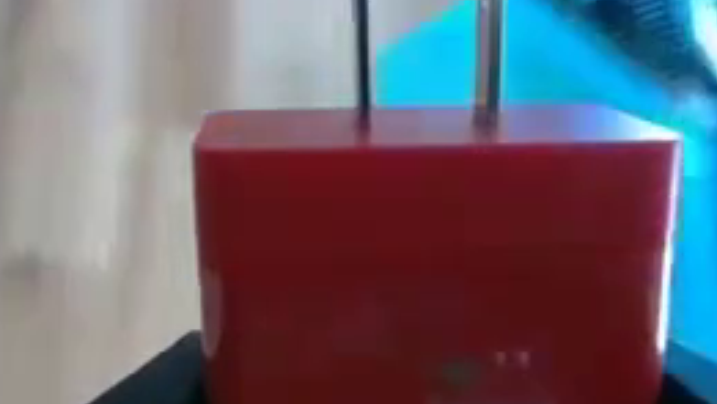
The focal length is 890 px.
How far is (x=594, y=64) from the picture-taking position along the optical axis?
1.391 feet

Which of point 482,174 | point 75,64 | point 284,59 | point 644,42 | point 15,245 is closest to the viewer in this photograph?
point 482,174

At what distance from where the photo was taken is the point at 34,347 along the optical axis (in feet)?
0.770

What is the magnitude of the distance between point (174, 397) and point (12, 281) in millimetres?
167

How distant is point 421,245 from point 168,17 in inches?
9.12

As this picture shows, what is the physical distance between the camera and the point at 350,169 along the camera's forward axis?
0.081m

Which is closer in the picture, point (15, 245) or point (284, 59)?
point (15, 245)

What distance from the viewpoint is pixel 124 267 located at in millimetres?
263

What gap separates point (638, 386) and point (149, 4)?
0.237 m

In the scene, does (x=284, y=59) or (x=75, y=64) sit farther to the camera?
(x=284, y=59)

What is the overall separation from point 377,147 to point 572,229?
0.065ft

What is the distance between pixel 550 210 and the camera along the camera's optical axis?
0.083 metres

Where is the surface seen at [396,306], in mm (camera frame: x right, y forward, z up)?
(4, 84, -10)

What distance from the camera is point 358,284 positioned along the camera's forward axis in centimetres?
8.3

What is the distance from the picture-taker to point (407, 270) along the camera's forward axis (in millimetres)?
83

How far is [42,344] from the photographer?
237 mm

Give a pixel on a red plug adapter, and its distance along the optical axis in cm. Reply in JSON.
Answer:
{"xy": [440, 375], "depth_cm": 8.5}

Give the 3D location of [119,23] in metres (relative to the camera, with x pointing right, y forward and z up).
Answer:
(-0.074, 0.277, 0.056)
